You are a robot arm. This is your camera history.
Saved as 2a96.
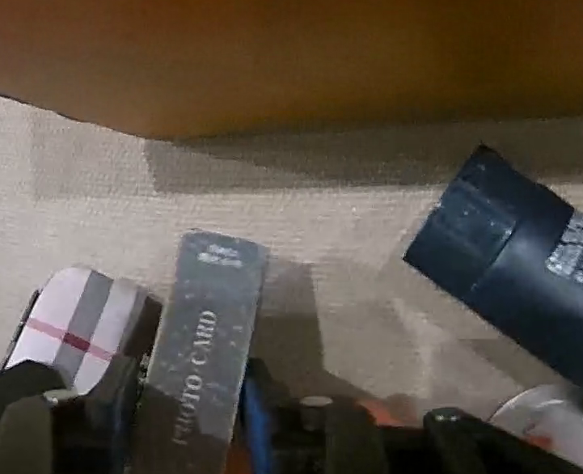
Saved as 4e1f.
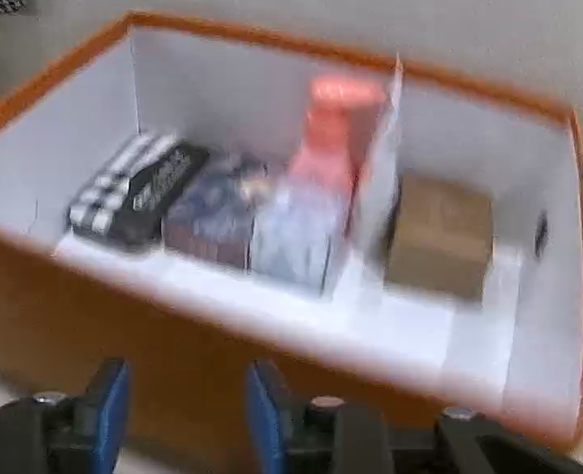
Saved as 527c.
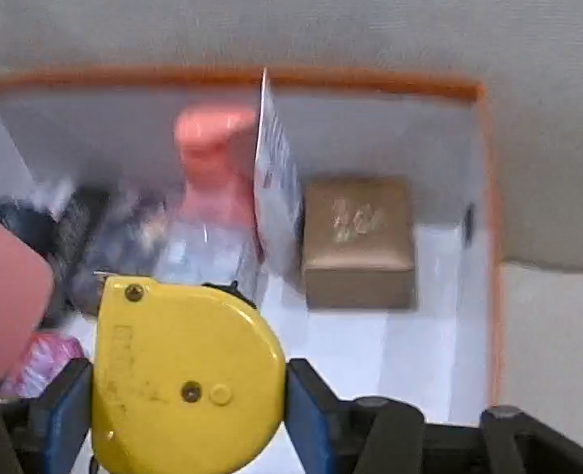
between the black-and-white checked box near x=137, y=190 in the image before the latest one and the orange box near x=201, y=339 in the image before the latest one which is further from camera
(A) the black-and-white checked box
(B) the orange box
A
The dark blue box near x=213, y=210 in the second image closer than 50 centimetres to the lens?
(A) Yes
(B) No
A
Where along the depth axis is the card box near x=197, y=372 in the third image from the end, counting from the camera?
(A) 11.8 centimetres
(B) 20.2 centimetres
A
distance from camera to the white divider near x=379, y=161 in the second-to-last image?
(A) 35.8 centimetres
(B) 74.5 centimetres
A
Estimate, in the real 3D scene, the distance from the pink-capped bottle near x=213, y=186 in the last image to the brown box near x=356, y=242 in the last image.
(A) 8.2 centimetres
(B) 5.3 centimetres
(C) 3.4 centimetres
A
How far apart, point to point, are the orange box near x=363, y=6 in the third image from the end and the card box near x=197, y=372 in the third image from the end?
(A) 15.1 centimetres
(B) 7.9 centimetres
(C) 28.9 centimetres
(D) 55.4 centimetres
B
